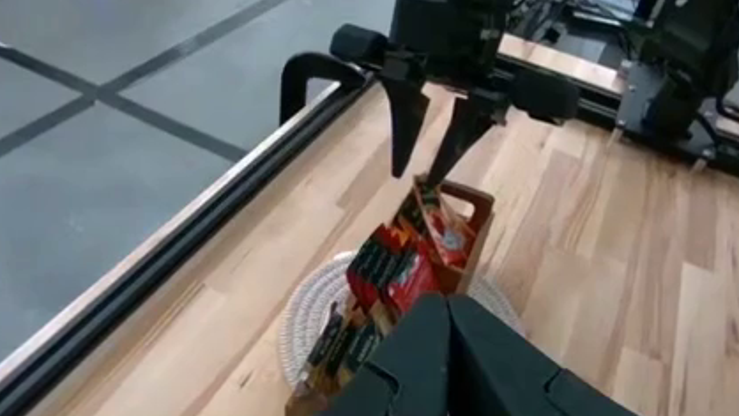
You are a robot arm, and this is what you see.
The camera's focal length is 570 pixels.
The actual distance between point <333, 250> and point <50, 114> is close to 1849 mm.
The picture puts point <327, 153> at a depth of 629 mm.
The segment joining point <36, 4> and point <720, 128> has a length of 2773 mm.
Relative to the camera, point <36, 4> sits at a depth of 2587 mm.
